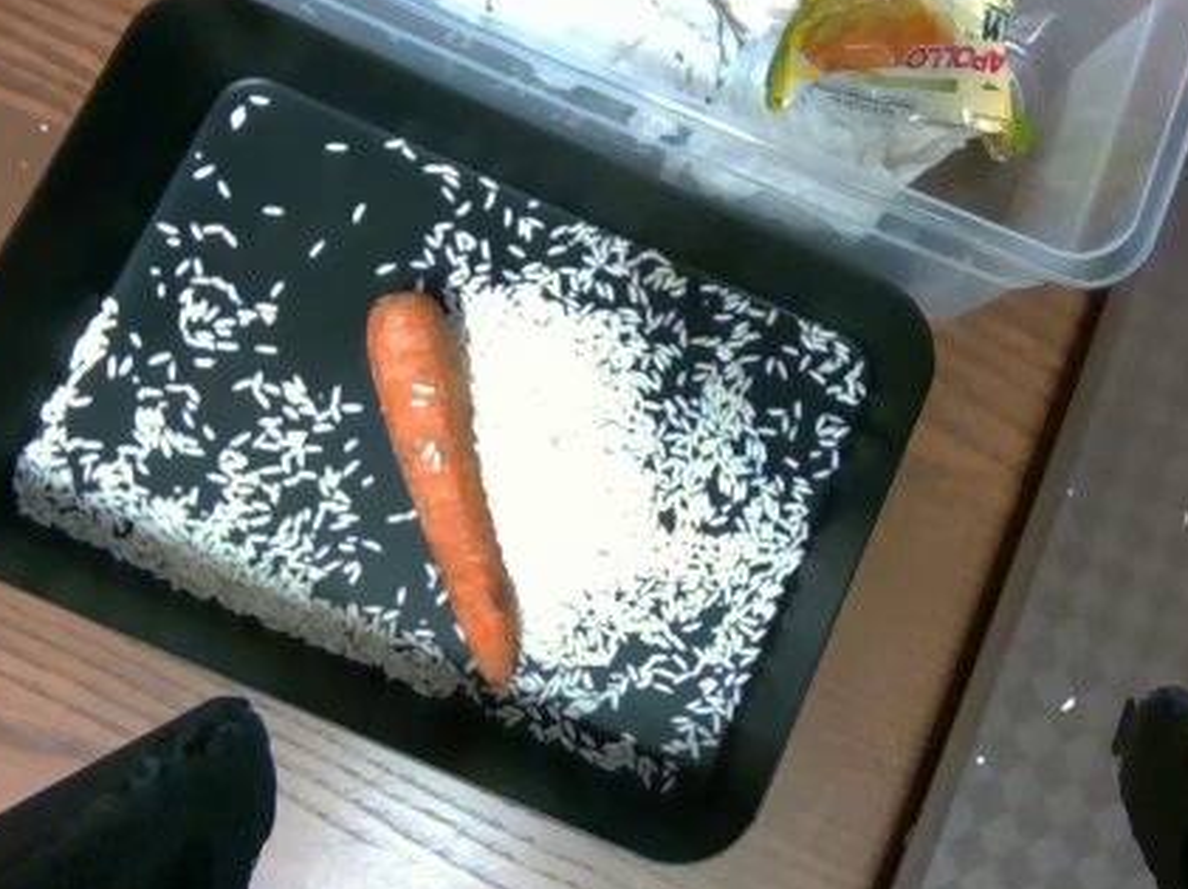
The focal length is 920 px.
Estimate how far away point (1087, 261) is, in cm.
23.4
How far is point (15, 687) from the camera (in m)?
0.29
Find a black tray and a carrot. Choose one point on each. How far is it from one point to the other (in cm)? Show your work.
Black tray: pixel (210, 40), depth: about 30.0 cm
Carrot: pixel (416, 365), depth: about 28.6 cm
Difference in the image plane: about 13.0 cm
Depth difference = 30.0 - 28.6 = 1.4 cm
Straight-line distance = sqrt(difference in the image plane^2 + depth difference^2) = sqrt(13.0^2 + 1.4^2) = 13.1 cm
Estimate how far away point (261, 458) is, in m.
0.30
